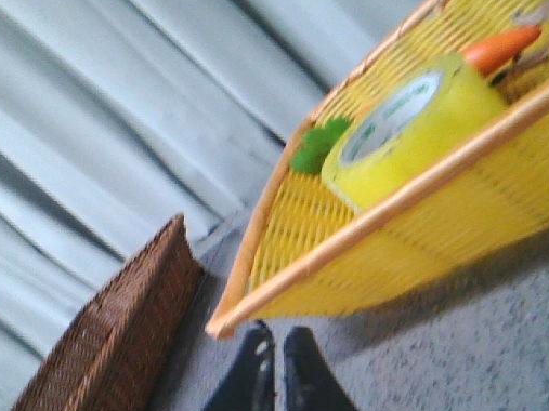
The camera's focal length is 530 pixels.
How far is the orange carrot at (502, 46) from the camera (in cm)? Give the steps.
True span: about 1.8 cm
Edge pixels: (498, 34), (508, 60)
Span in pixels = sqrt((508 - 498)^2 + (60 - 34)^2) = 28 px
Distance = focal length * true span / span in pixels = 530 * 1.8 / 28 = 34.1 cm
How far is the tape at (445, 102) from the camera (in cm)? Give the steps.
True span: about 10.5 cm
Edge pixels: (329, 187), (481, 75)
Span in pixels = sqrt((481 - 329)^2 + (187 - 75)^2) = 189 px
Distance = focal length * true span / span in pixels = 530 * 10.5 / 189 = 29.4 cm
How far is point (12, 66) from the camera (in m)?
0.675
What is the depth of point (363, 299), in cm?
27.6
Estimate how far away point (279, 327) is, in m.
0.371
